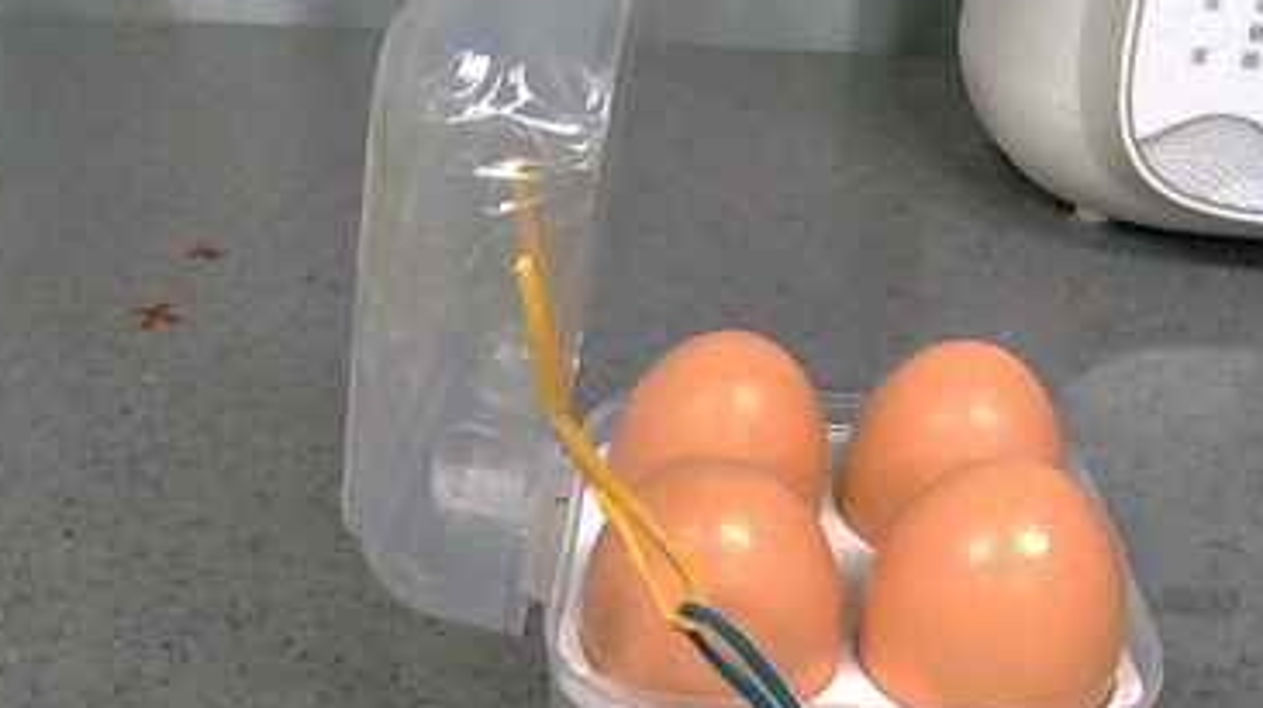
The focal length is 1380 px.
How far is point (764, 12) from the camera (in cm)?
68.8
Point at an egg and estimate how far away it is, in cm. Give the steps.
Location: (999, 575)
Endpoints: (872, 575), (1124, 593)
Apparent span = sqrt((1124 - 872)^2 + (593 - 575)^2) = 253 px
Physical span: about 3.9 cm
Distance from the camera = focal length * physical span / apparent span = 1380 * 3.9 / 253 = 21.3 cm
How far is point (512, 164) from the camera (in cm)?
16.4
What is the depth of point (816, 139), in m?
0.578
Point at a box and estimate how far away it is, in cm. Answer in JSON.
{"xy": [471, 512], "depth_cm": 19.9}
